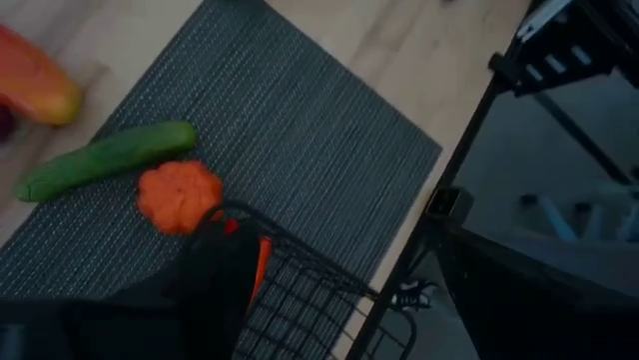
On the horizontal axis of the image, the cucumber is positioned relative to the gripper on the left.
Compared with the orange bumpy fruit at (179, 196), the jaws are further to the right in the image.
